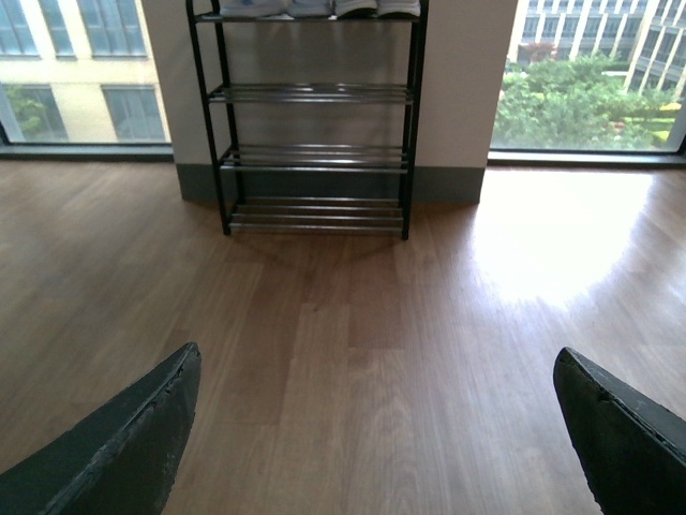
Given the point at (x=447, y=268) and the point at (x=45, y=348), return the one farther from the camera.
point at (x=447, y=268)
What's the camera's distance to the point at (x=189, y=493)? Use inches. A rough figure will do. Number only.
23
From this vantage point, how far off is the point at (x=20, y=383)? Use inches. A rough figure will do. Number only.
29
